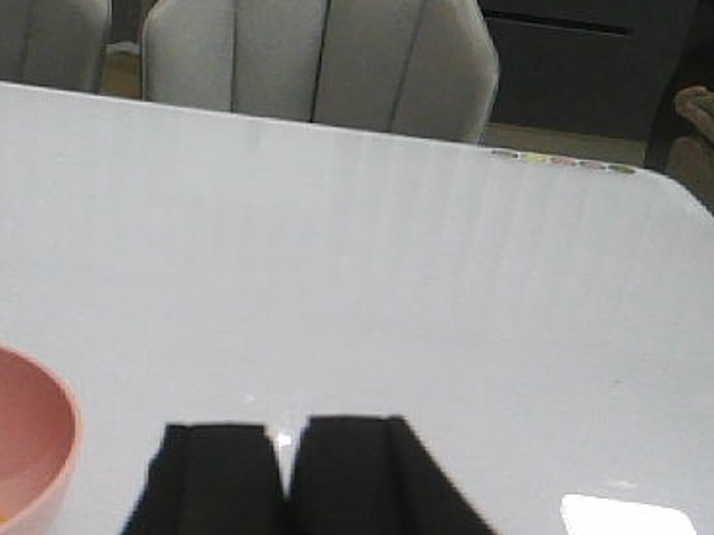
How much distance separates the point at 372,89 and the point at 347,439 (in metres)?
1.234

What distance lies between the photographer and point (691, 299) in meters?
0.688

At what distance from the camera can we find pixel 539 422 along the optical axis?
1.671 feet

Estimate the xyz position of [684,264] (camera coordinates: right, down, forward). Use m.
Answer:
(0.244, -0.003, 0.745)

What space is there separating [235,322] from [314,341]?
48mm

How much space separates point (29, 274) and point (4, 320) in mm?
57

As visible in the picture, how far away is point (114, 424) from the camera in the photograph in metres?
0.441

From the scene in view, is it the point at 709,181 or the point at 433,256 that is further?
the point at 709,181

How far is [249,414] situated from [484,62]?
857 mm

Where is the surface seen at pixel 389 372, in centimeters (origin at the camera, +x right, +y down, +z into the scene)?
(1.8, 5.8, 52.9)

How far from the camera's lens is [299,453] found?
0.102 metres

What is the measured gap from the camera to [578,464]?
48.1 cm

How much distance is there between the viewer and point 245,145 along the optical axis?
2.751ft

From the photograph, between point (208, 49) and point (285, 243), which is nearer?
point (285, 243)

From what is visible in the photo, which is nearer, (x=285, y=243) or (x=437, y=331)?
(x=437, y=331)

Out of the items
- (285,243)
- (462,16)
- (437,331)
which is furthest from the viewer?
(462,16)

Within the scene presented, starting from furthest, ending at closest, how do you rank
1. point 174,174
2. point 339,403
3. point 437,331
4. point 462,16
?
point 462,16 > point 174,174 > point 437,331 > point 339,403

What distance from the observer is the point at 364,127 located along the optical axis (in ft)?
4.341

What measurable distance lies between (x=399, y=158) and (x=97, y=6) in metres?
0.579

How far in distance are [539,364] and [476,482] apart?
0.130 metres

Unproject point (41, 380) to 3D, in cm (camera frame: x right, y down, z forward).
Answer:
(-12.5, 4.5, 36.7)

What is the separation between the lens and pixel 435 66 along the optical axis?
126.0cm

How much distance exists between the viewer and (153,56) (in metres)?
1.211
